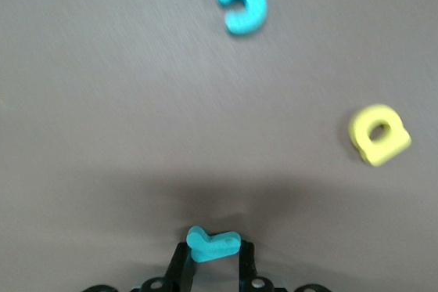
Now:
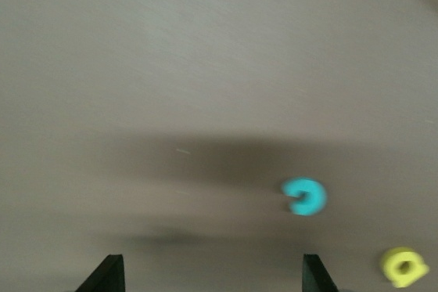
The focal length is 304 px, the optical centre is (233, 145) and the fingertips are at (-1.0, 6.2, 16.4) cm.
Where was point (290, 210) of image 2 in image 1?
[226, 26]
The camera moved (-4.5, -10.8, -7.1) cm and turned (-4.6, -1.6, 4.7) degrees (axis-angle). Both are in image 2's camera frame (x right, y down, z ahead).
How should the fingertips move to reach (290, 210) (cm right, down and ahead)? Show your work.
Same point in image 1: (226, 26)
Lens distortion: small
Without the rotation = (226, 26) rotated by (4.6, 1.6, -4.7) degrees = (223, -2)
Shift in y = -2 - 210 = -212 px
Pixels from centre = -2 - 145 = -147 px
Depth = (focal length · move down - pixels from centre · move ahead) / shift = (304 · (-10.8) - (-147) · (-7.1)) / (-212) = (-3283.2 - 1043.7) / (-212) = -4326.9 / (-212) = 20.4 cm
Right of the camera = (x - centre x) · depth / focal length = (290 - 233) · 20.4 / 304 = 3.8 cm
Down from the camera = (y - centre y) · depth / focal length = (210 - 145) · 20.4 / 304 = 4.4 cm
From the fingertips = (right, down, depth) - fingertips = (3.8, 4.4, 20.4) - (-1.0, 6.2, 16.4) = (4.8, -1.8, 4.0) cm
Between the fingers? no
